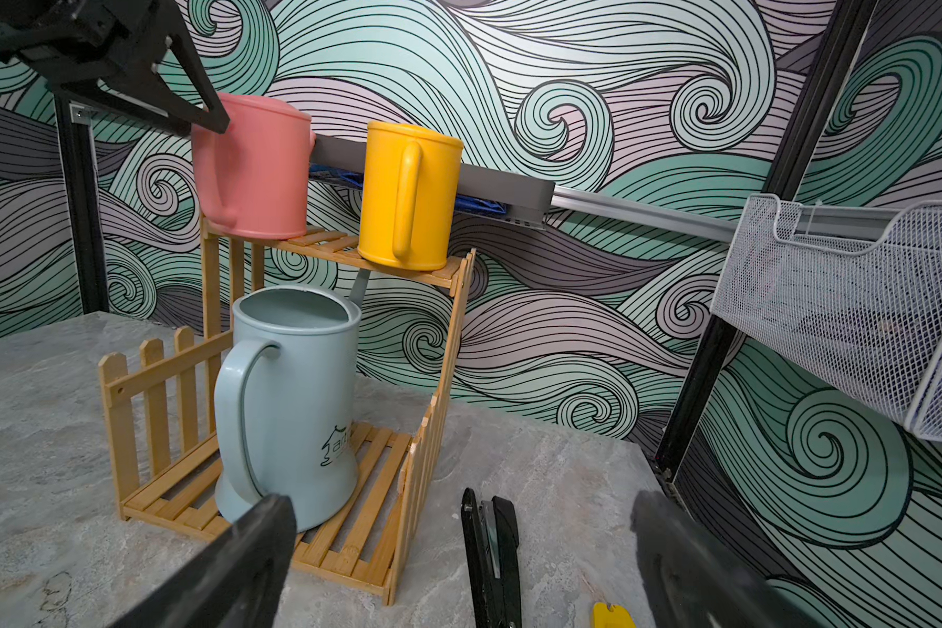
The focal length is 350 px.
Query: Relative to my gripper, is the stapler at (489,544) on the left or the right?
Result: Right
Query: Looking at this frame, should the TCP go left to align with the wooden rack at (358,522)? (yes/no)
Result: Yes
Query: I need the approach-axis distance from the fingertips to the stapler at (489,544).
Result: 17 centimeters
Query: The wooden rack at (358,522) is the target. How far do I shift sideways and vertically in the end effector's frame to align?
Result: 11 centimeters left and 27 centimeters down
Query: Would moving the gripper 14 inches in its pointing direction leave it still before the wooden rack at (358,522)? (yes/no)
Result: No
